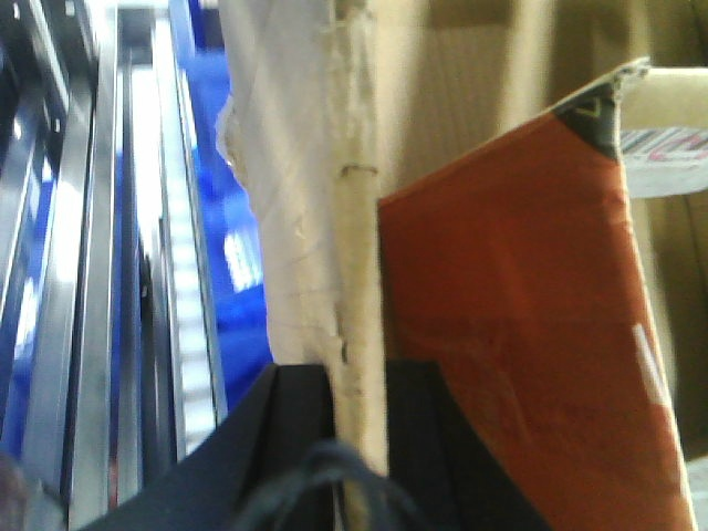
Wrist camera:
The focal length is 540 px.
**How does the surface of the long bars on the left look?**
They look smooth and shiny, like metal, with light reflecting along them.

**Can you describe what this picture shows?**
It is a close-up of tan and reddish-orange cardboard with dark gripper parts at the bottom, beside shiny metal bars and bright blue material on the left.

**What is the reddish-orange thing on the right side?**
A cardboard box or carton panel

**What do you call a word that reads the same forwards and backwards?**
It is called a palindrome.

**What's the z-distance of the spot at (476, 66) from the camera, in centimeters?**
30.6 centimetres

